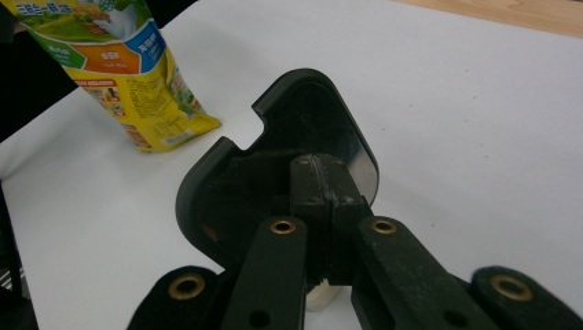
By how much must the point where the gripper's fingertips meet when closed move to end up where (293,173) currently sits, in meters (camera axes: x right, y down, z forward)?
(-0.008, -0.003, -0.013)

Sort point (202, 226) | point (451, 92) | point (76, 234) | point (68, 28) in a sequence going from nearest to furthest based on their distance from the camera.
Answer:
point (202, 226), point (68, 28), point (451, 92), point (76, 234)

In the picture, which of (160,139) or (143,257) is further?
(160,139)

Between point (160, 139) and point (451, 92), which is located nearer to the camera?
point (451, 92)

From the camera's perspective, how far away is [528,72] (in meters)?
0.260

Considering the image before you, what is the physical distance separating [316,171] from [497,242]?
6.47 inches

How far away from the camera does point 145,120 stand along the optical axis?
0.285m

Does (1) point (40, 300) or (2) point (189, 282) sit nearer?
(2) point (189, 282)

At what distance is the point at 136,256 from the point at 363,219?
0.855 feet

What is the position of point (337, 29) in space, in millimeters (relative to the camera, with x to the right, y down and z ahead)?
(58, -169, 373)

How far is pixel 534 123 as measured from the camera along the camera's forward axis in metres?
0.233

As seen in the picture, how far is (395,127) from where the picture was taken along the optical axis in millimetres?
268

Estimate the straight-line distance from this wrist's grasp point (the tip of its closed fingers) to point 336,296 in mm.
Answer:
126

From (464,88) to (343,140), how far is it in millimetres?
200

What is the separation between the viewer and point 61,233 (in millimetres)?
313

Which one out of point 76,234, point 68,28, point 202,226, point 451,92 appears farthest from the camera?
point 76,234

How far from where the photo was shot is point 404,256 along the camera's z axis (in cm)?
6.2

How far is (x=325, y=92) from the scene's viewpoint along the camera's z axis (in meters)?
0.114

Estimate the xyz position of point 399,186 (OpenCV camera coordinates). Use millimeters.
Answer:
(86, 17, 236)

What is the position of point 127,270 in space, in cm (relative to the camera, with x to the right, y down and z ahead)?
(-14.6, 9.5, 26.6)

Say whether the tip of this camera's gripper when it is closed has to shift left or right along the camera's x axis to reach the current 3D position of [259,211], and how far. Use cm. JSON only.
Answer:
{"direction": "left", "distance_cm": 2.1}

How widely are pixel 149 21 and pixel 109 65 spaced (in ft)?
0.203

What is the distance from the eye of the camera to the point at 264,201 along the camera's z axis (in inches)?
4.47

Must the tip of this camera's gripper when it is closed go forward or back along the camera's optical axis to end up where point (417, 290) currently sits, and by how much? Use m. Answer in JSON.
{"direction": "back", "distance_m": 0.060}

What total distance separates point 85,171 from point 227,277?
375mm

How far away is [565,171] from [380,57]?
194 mm

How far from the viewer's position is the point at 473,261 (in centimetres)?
19.3
